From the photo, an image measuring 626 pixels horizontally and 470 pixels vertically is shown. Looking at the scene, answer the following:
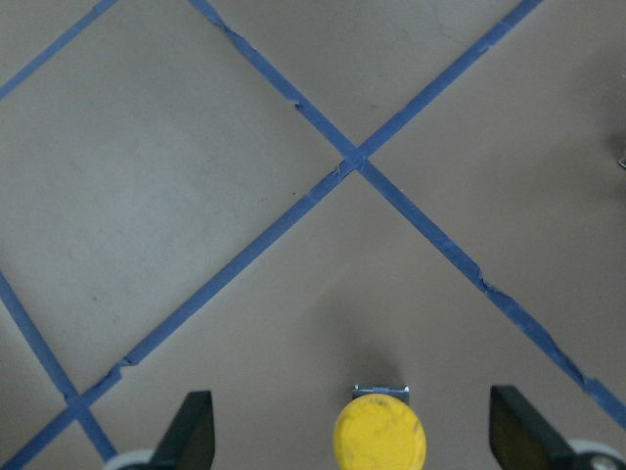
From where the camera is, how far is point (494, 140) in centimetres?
28.4

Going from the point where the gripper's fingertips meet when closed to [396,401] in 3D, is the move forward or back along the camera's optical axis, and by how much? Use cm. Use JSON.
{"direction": "forward", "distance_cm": 3.0}

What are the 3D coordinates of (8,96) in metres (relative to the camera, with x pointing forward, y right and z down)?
(0.356, -0.242, -0.109)

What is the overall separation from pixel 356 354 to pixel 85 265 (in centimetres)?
19.3

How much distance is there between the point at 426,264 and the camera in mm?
273

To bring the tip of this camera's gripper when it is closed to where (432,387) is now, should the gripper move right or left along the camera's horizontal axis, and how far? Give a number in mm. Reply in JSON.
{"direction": "right", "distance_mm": 55}

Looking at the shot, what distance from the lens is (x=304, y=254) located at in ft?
0.944

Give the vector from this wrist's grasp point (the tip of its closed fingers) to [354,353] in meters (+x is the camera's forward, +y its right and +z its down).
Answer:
(0.108, 0.012, 0.012)

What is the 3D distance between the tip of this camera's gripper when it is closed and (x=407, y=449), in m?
0.044

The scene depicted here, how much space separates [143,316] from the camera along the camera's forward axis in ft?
0.971

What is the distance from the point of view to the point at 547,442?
111 mm

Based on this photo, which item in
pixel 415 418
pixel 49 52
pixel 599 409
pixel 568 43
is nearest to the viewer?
pixel 415 418

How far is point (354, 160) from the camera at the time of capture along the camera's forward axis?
29.7 centimetres

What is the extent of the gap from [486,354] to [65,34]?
38.8 cm

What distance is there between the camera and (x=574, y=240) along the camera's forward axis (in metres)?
0.263

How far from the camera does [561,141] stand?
27.7 centimetres

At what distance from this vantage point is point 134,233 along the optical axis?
311mm

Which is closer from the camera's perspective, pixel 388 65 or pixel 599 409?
pixel 599 409

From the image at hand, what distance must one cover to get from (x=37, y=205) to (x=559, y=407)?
1.189ft

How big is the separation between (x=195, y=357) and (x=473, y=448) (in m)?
0.170

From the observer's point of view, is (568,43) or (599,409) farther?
(568,43)

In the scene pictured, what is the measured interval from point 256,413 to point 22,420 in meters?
0.158

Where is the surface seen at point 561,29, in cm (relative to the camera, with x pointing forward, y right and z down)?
(29.4, 16.0, -13.3)

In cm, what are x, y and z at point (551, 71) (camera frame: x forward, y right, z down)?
(28.8, 15.0, -10.4)

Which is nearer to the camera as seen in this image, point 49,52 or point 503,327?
point 503,327

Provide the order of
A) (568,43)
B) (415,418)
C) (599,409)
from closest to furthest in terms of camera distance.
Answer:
(415,418)
(599,409)
(568,43)

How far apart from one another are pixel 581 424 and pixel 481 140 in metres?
0.170
